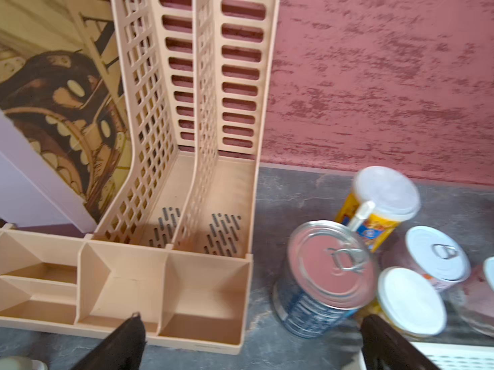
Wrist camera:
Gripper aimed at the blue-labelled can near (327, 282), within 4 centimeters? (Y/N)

N

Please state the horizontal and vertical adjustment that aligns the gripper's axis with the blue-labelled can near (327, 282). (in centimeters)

The in-plane displacement from the gripper axis to the blue-labelled can near (327, 282) amounts to 6.7 centimeters to the right and 6.6 centimeters down.

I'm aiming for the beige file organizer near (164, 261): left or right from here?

Left.

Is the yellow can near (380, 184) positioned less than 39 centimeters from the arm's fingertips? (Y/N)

Y

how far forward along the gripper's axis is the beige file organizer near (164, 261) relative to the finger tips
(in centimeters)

Approx. 10.5 centimeters.

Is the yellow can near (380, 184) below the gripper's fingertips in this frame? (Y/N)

N.

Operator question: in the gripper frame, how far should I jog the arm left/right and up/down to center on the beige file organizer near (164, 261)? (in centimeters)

You'd move 8.4 centimeters to the left and 5.9 centimeters down.

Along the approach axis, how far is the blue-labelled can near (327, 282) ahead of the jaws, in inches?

3.4 inches ahead.

